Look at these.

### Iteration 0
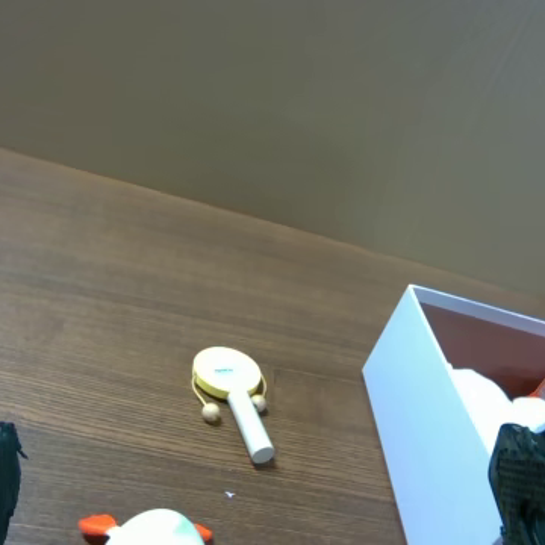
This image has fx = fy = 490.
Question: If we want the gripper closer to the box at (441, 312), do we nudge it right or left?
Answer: Right


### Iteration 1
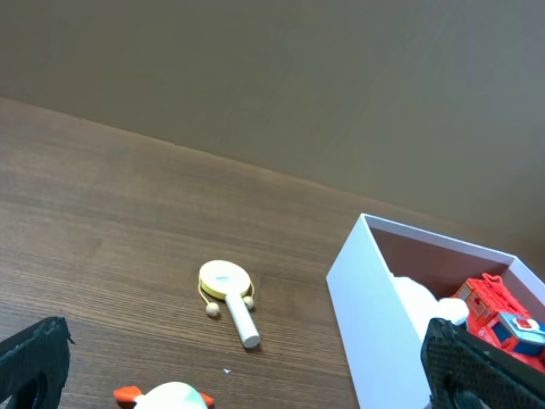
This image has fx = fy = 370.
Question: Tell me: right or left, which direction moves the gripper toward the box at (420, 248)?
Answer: Right

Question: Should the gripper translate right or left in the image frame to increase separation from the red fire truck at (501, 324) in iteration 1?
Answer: Left

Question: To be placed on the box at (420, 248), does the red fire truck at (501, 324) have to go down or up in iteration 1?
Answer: Up

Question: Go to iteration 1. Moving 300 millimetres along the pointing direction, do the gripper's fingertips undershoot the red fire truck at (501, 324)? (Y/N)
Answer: N

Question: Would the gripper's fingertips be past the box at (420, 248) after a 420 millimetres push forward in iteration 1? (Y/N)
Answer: Y

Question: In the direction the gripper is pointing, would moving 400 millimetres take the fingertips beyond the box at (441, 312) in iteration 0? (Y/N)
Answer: Y

